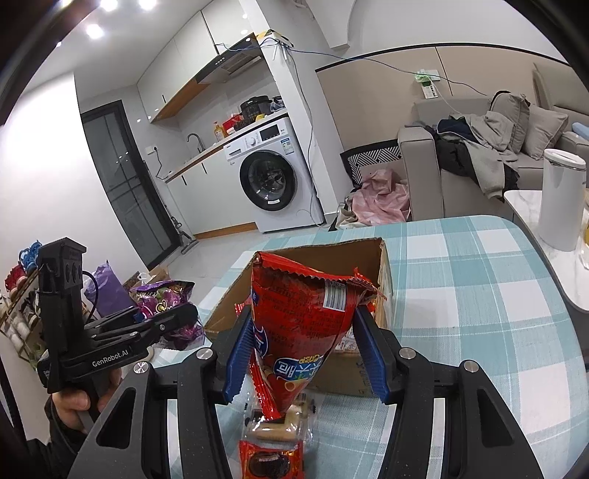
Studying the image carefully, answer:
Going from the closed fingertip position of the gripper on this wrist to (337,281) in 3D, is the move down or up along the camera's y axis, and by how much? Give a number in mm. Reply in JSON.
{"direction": "up", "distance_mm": 25}

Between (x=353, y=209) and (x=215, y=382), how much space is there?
1.518 metres

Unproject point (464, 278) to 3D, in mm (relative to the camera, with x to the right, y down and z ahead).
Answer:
(243, 35, 281)

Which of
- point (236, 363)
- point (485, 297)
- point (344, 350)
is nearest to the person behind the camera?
point (236, 363)

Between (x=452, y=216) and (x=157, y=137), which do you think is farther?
(x=157, y=137)

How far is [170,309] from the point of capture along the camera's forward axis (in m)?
0.175

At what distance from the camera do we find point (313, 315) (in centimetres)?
9.9

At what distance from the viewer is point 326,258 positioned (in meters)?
0.300

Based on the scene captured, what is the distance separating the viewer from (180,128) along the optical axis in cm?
226.8

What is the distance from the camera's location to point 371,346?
3.29 inches

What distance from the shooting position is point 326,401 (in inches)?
8.48

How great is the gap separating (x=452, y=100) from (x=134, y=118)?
3161mm

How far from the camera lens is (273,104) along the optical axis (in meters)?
1.358

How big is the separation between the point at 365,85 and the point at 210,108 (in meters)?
1.687

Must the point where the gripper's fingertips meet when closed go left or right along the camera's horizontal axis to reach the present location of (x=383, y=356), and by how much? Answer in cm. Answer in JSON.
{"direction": "right", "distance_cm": 2.8}

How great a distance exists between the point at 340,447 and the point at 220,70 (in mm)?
2452

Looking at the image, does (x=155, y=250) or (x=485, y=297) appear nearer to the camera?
(x=485, y=297)

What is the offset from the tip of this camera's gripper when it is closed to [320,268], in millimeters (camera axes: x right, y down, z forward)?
(21, -19, 184)

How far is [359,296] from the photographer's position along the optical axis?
10.9 cm

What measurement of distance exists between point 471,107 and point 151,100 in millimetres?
3133

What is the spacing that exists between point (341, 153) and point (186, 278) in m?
1.732

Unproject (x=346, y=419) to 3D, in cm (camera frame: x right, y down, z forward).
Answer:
(4.3, 17.2, 18.9)

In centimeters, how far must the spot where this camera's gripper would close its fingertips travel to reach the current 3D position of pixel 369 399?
15.4

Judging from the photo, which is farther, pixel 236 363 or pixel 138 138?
pixel 138 138

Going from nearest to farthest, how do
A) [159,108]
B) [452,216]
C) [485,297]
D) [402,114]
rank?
[485,297], [452,216], [402,114], [159,108]

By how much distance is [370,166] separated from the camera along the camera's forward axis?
1.797 meters

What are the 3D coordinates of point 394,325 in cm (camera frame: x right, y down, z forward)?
(11.8, 9.2, 27.1)
